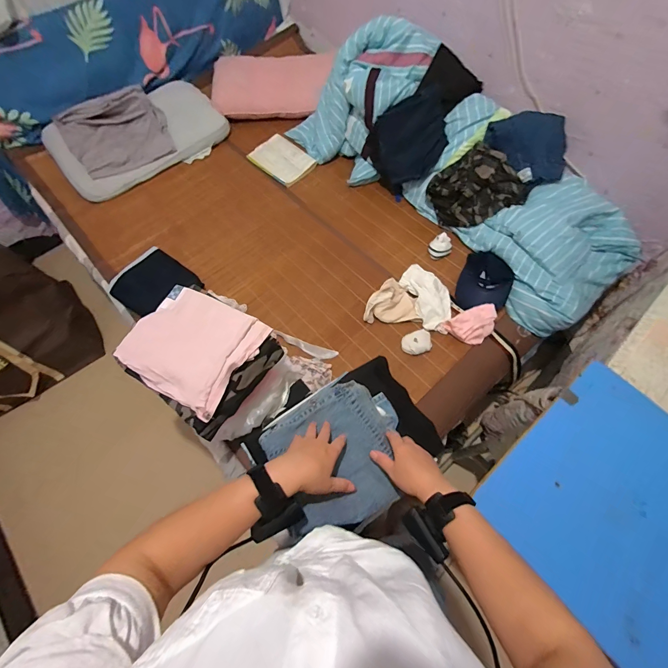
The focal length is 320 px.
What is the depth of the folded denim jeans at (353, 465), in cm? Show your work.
Edge pixels: (336, 381), (336, 526)
Actual span ≈ 25.4 cm
Span in the image = 526 - 381 = 145 px
Distance from the camera = focal length · actual span / span in the image = 320 · 25.4 / 145 = 56.1 cm
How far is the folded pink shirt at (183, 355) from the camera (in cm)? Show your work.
Edge pixels: (222, 302), (157, 393)
Actual span ≈ 25.9 cm
Span in the image = √((222 - 157)² + (393 - 302)²) = 112 px
Distance from the camera = focal length · actual span / span in the image = 320 · 25.9 / 112 = 74.0 cm
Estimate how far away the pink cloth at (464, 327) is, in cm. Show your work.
Edge pixels: (438, 331), (496, 311)
Actual span ≈ 19.5 cm
Span in the image = √((496 - 438)² + (331 - 311)²) = 61 px
Distance from the camera = focal length · actual span / span in the image = 320 · 19.5 / 61 = 102.3 cm
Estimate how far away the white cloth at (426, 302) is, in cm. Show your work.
Edge pixels: (411, 265), (443, 323)
Actual span ≈ 22.6 cm
Span in the image = √((443 - 411)² + (323 - 265)²) = 66 px
Distance from the camera = focal length · actual span / span in the image = 320 · 22.6 / 66 = 109.6 cm
